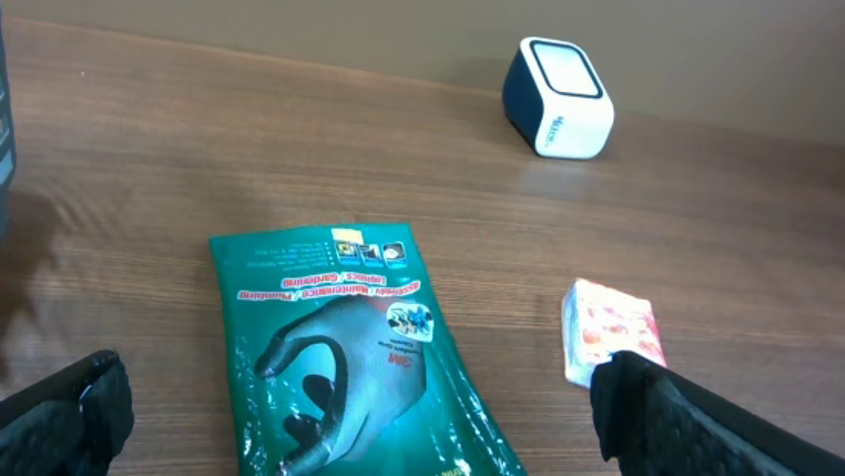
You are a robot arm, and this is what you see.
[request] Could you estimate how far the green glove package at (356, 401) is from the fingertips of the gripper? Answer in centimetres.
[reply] Close to 16.3 cm.
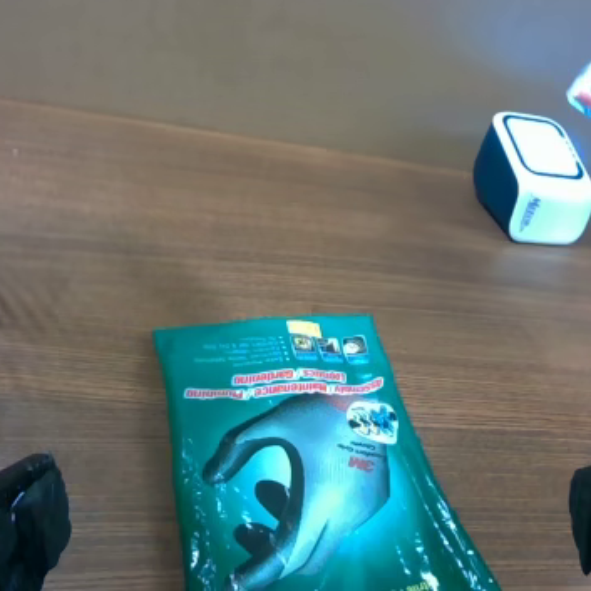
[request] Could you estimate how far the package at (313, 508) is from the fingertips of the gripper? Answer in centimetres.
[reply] Close to 16.5 cm.
